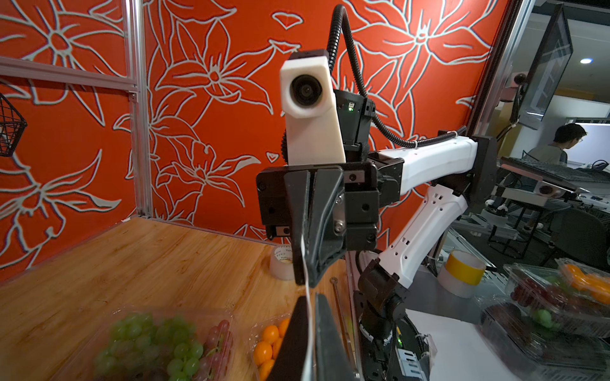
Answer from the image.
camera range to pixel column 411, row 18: 58.1 cm
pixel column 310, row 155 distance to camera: 18.5 cm
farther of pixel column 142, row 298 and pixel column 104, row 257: pixel column 104, row 257
